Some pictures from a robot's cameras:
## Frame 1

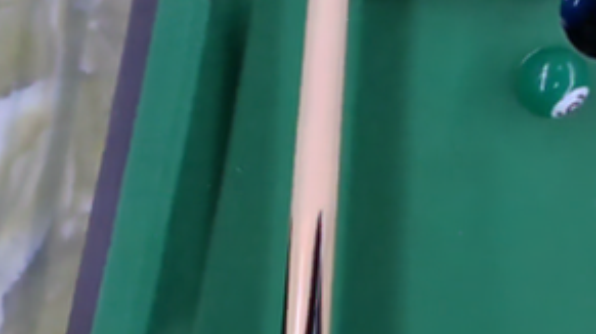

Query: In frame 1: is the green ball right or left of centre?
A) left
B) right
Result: B
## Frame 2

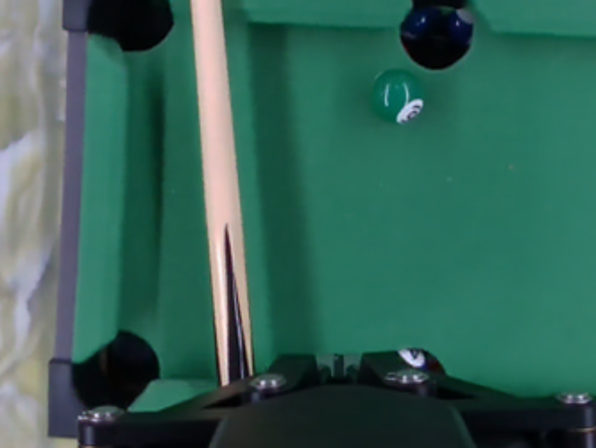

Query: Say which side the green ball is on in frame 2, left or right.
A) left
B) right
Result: B
